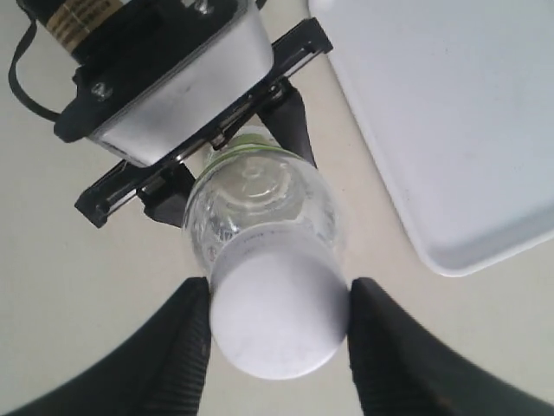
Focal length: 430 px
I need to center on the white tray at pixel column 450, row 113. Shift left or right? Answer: right
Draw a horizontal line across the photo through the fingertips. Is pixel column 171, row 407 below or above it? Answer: below
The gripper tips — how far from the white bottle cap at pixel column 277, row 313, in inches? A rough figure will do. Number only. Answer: 1
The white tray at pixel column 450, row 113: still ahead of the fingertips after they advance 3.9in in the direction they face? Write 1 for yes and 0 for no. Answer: 1
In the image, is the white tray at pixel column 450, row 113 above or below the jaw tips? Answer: above
